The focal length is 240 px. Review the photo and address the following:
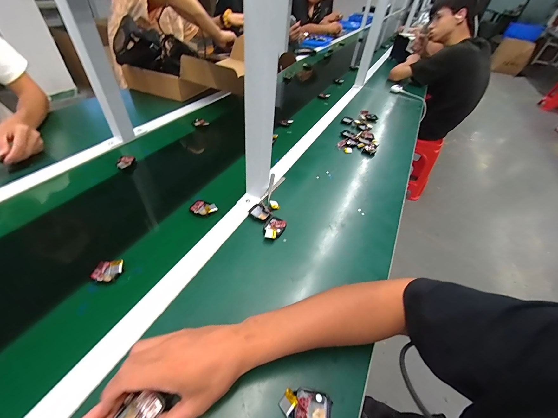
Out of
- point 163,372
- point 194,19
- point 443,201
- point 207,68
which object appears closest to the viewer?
point 163,372

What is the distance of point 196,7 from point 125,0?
0.29 metres

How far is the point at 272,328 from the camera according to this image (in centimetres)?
28.9

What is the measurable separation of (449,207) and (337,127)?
121.7cm

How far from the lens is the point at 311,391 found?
1.000 ft

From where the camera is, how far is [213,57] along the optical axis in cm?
105.1

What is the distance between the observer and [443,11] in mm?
1087

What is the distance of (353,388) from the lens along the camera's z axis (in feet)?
1.02

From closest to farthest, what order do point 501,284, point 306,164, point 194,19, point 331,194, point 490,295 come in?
1. point 490,295
2. point 331,194
3. point 306,164
4. point 194,19
5. point 501,284

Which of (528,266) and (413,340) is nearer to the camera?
(413,340)

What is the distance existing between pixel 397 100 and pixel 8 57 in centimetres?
134.1

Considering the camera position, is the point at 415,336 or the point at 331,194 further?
the point at 331,194

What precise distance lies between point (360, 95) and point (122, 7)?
1017 millimetres

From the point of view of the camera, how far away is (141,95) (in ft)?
2.97

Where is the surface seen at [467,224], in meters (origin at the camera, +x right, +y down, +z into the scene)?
(1.176, 0.100, 1.500)

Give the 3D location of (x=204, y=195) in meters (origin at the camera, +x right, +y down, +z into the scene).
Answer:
(-0.163, -0.029, 0.524)

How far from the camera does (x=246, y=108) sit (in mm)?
423

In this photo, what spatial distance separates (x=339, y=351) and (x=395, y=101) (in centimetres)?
111.0

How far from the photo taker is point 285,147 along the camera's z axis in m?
0.84

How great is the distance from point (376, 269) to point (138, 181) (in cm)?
74.1

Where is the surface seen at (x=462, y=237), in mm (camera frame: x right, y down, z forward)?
(1149, 179, 1507)

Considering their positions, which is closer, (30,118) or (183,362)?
(183,362)

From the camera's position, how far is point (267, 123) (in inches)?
17.51
